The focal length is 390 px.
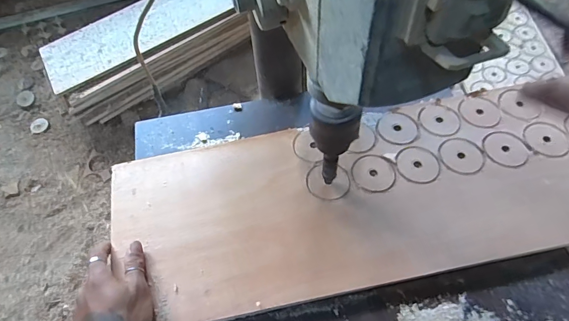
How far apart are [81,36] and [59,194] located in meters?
0.497

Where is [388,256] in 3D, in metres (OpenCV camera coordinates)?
(0.119, 0.111, 0.457)

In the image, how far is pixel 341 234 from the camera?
465mm

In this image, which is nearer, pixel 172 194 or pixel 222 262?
pixel 222 262

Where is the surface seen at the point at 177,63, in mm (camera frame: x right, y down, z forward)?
(-321, -288, 1133)

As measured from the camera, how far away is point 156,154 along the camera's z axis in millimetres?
544

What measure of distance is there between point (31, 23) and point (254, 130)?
1323 mm

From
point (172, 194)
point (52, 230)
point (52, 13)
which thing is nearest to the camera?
point (172, 194)

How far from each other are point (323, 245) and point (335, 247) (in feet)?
0.046

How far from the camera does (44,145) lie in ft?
3.622

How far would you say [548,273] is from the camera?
45.7 centimetres

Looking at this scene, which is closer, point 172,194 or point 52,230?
point 172,194

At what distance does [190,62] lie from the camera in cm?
115.2

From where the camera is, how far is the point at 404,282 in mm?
444

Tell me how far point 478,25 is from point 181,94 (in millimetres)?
1099

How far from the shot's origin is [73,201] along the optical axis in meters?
1.004

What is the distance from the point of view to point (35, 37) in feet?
4.477

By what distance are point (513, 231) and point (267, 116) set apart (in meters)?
0.348

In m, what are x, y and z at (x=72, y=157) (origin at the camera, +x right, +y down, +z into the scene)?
(-0.623, -0.009, 1.082)

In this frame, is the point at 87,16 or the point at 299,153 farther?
the point at 87,16

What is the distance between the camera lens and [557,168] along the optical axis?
0.509 metres

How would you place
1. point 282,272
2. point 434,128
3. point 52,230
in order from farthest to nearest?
point 52,230 > point 434,128 > point 282,272

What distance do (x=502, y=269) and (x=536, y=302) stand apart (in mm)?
42
